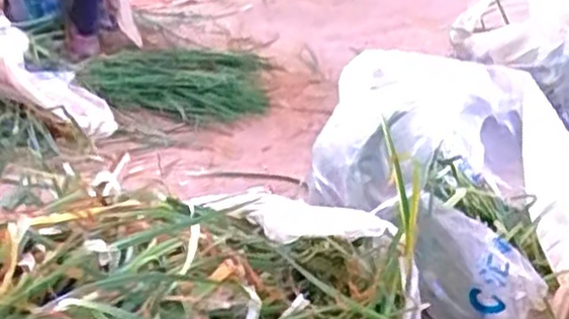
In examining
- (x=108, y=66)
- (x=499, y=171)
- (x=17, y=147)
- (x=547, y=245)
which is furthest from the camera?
(x=108, y=66)

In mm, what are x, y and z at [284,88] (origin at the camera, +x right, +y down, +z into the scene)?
(1, -228, 2420)

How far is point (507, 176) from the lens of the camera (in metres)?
1.538

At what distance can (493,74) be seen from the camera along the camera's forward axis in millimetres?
1406

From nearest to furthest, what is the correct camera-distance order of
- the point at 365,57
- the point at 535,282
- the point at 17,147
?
the point at 535,282 → the point at 365,57 → the point at 17,147

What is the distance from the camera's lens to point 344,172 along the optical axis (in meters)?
1.089

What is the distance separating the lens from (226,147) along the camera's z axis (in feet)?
6.474

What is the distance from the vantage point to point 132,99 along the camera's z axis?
221.7cm

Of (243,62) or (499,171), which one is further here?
(243,62)

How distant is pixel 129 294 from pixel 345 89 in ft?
2.162

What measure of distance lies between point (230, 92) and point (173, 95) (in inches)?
7.47

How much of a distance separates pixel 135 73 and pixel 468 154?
116.6cm

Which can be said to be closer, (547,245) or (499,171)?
(547,245)

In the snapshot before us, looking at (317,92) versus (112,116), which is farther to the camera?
(317,92)

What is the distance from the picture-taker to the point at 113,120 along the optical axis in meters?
2.012

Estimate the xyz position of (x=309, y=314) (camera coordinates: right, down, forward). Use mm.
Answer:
(25, 155, 744)

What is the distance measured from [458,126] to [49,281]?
92.9cm

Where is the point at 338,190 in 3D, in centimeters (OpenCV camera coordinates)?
(8.0, 4.6, 110.9)

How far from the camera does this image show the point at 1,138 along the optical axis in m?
1.942

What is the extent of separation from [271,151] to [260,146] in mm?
33

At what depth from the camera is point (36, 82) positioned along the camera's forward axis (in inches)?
83.35

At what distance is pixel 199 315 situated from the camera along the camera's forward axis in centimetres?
67.4

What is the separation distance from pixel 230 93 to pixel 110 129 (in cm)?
35.5
